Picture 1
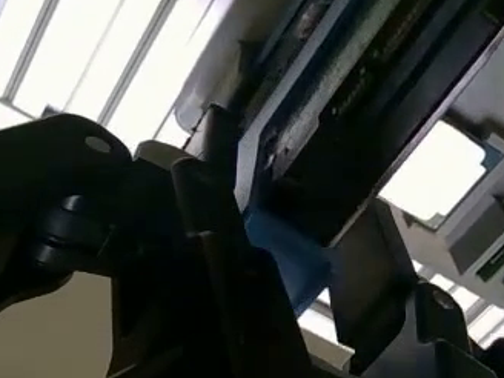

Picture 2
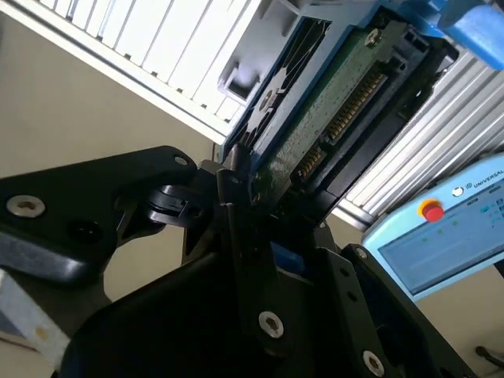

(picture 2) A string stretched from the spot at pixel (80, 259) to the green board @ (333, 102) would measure 88 mm.
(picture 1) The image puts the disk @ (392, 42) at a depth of 102 mm.
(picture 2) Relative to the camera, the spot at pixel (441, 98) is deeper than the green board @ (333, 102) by 343 mm.
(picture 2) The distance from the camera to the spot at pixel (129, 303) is 65 mm.
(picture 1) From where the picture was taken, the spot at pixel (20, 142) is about 99 mm away.
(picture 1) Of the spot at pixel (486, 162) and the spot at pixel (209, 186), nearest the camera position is the spot at pixel (209, 186).
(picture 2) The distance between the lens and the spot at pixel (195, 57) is 430 mm.
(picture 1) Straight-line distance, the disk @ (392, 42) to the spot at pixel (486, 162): 182 mm.
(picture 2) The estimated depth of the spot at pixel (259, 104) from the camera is 180 mm.
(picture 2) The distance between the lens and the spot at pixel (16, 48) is 1173 mm.
